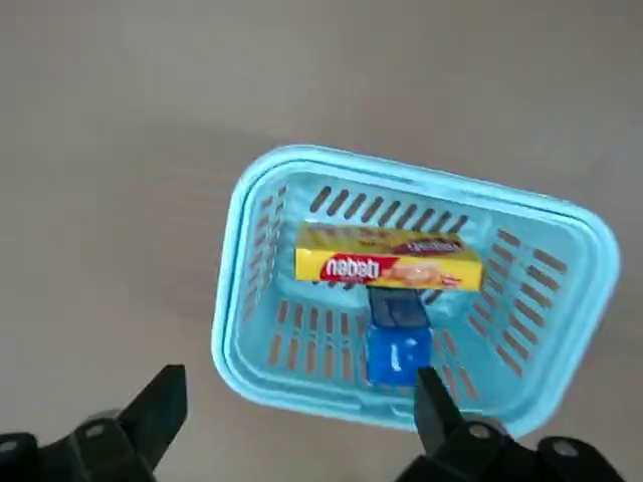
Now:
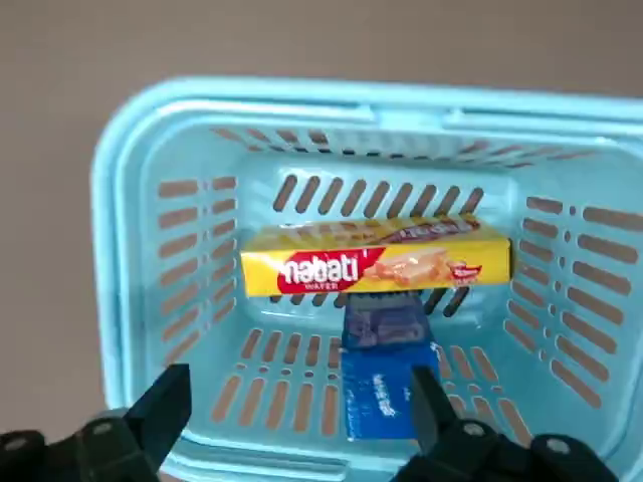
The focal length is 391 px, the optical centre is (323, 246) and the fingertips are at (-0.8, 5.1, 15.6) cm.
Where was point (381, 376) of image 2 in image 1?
[395, 346]
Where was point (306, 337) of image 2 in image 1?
[323, 310]
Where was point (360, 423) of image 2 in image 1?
[377, 374]
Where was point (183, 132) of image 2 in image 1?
[288, 173]
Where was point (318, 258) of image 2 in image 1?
[351, 259]
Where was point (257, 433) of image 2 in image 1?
[300, 376]
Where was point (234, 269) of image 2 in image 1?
[275, 254]
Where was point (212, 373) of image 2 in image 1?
[262, 330]
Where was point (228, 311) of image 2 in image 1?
[267, 285]
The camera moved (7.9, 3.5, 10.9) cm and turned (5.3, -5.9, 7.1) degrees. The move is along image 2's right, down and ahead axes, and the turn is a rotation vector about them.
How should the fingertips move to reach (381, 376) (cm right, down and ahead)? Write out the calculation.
In image 1: (395, 346)
Lens distortion: small
Without the rotation = (395, 346) rotated by (-5.3, 5.9, -7.1) degrees = (455, 376)
Parallax in x = 455 - 381 = 74 px
Pixels from centre = 455 - 323 = 132 px
Depth = (focal length * move right - pixels from centre * move ahead) / parallax = (391 * 7.9 - 132 * 10.9) / 74 = (3088.9 - 1438.8) / 74 = 1650.1 / 74 = 22.3 cm
Right of the camera = (x - centre x) * depth / focal length = (381 - 323) * 22.3 / 391 = 3.3 cm
Down from the camera = (y - centre y) * depth / focal length = (376 - 246) * 22.3 / 391 = 7.4 cm
From the fingertips = (right, down, depth) - fingertips = (3.3, 7.4, 22.3) - (-0.8, 5.1, 15.6) = (4.1, 2.3, 6.7) cm
Between the fingers? no
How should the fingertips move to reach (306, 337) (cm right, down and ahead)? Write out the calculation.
In image 1: (323, 310)
Lens distortion: small
Without the rotation = (323, 310) rotated by (-5.3, 5.9, -7.1) degrees = (374, 345)
Parallax in x = 374 - 306 = 68 px
Pixels from centre = 374 - 323 = 51 px
Depth = (focal length * move right - pixels from centre * move ahead) / parallax = (391 * 7.9 - 51 * 10.9) / 68 = (3088.9 - 555.9) / 68 = 2533 / 68 = 37.2 cm
Right of the camera = (x - centre x) * depth / focal length = (306 - 323) * 37.2 / 391 = -1.6 cm
Down from the camera = (y - centre y) * depth / focal length = (337 - 246) * 37.2 / 391 = 8.7 cm
From the fingertips = (right, down, depth) - fingertips = (-1.6, 8.7, 37.2) - (-0.8, 5.1, 15.6) = (-0.8, 3.6, 21.6) cm
Between the fingers? no
